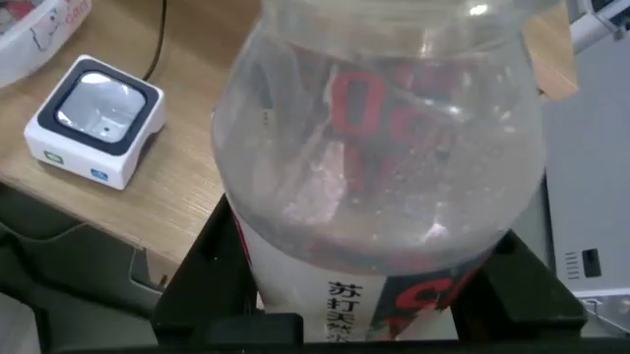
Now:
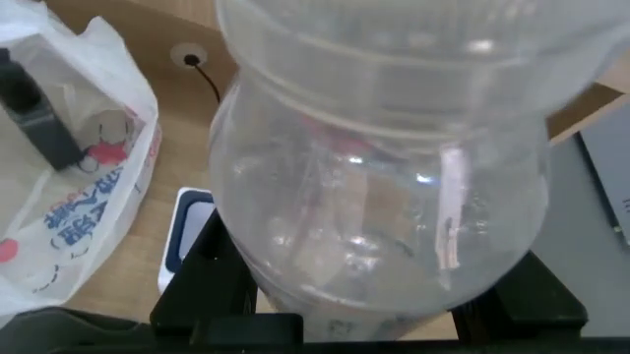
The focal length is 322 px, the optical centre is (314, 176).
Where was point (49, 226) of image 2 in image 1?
out of view
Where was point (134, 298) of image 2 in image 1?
[4, 154]
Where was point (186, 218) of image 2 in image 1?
[77, 85]
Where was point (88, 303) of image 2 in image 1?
out of view
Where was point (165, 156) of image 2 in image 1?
[93, 39]
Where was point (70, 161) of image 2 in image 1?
out of view
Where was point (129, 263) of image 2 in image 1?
[11, 119]
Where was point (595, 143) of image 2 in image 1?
[554, 188]
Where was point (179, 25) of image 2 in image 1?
out of view
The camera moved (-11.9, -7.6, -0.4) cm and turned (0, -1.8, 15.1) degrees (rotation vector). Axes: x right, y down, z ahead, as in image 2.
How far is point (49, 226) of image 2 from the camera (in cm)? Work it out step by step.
In image 1: out of view, so can't triangulate
Depth by eye ≈ 35.4 cm
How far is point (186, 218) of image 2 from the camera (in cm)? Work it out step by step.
In image 1: (77, 85)
Lens distortion: small
With the camera's turn undone = (77, 85) rotated by (0, 1.8, -15.1) degrees = (77, 149)
Shift in x = 77 - 186 = -109 px
Pixels from centre = 77 - 314 = -237 px
Depth = (focal length · move right - pixels from centre · move ahead) / shift = (322 · (-11.9) - (-237) · (-0.4)) / (-109) = (-3831.8 - 94.8) / (-109) = -3926.6 / (-109) = 36.0 cm
